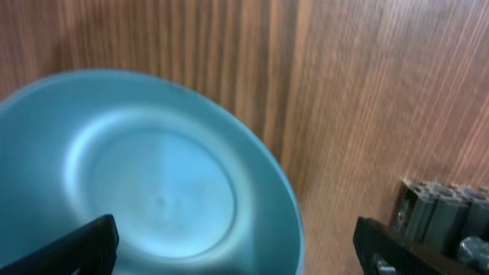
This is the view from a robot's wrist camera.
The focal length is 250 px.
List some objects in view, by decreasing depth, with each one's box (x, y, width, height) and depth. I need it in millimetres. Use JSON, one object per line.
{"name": "light blue bowl", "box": [0, 70, 304, 205], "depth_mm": 177}
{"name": "black plastic part", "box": [423, 199, 46, 58], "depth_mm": 152}

